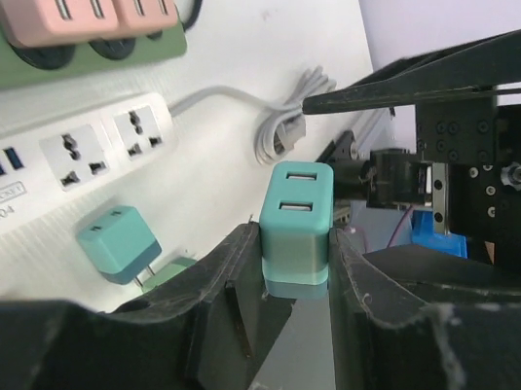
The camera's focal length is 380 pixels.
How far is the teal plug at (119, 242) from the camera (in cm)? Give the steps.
Real span ~ 4.9 cm
Opposite edges: (101, 217), (140, 271)
Apparent span = sqrt((140 - 101)**2 + (271 - 217)**2) = 67 px
Depth = focal length * real span / apparent span = 380 * 4.9 / 67 = 27.8 cm
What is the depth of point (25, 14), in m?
0.186
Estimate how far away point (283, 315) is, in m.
0.490
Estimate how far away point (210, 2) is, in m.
0.369
